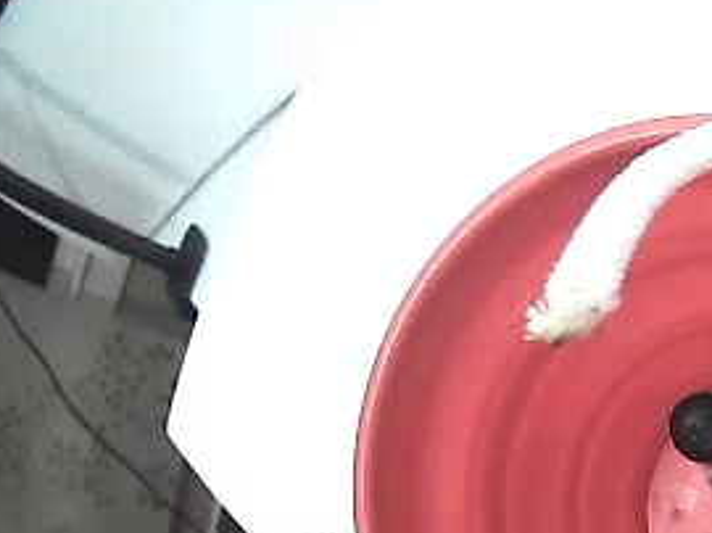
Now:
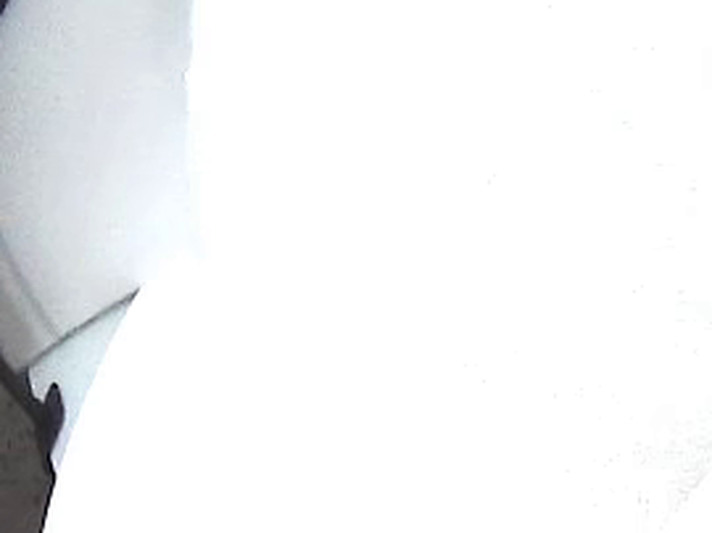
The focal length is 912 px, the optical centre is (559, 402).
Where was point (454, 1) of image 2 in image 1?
out of view
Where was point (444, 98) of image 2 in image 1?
out of view
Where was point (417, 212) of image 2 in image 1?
out of view
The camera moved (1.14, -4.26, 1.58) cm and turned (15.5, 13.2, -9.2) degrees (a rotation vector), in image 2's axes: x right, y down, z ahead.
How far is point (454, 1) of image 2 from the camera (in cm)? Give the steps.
Same point in image 1: out of view, so can't triangulate
Depth by eye ≈ 14.7 cm
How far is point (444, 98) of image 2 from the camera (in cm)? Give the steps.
Same point in image 1: out of view, so can't triangulate
Depth by eye ≈ 14.7 cm
